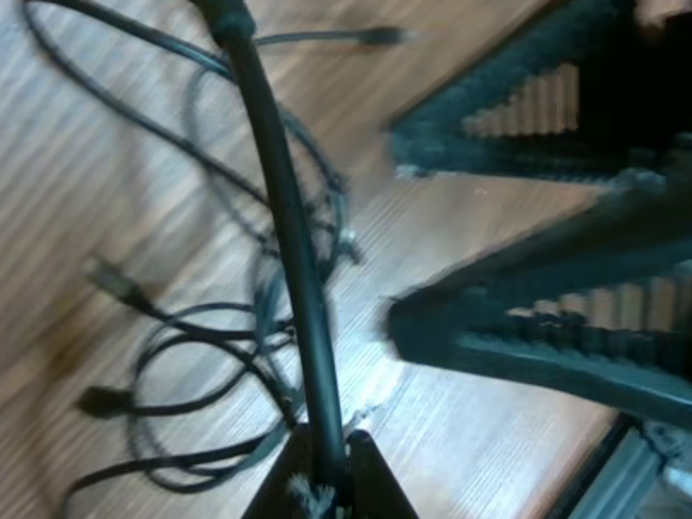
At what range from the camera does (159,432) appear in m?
0.292

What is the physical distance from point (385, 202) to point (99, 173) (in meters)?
0.152

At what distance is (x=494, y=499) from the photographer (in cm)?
40.2

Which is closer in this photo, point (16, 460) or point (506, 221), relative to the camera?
point (16, 460)

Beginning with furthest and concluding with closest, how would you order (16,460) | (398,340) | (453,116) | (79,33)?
1. (16,460)
2. (79,33)
3. (453,116)
4. (398,340)

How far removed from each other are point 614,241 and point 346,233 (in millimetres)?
231

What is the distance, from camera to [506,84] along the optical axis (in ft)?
0.512

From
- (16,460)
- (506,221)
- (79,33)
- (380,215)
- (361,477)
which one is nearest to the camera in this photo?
(361,477)

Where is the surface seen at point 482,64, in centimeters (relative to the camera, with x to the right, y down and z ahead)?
(3.8, -5.4, 15.3)

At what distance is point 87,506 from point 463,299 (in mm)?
265

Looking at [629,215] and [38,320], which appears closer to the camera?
[629,215]

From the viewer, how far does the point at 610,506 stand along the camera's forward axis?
428 mm

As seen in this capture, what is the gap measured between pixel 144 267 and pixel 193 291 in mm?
28

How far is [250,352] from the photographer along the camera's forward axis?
11.98 inches

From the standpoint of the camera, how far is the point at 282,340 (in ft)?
1.022

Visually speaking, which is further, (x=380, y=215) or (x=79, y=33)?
(x=380, y=215)

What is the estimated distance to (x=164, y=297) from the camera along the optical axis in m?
0.280

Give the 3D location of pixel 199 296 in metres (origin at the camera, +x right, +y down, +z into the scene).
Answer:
(-0.076, 0.019, 0.288)

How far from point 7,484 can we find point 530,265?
0.280 metres

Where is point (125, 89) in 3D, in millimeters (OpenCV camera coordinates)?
(-103, -79, 256)

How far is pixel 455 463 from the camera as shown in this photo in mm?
381

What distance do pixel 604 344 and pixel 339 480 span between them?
6.4 cm

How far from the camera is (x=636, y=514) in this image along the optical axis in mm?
441
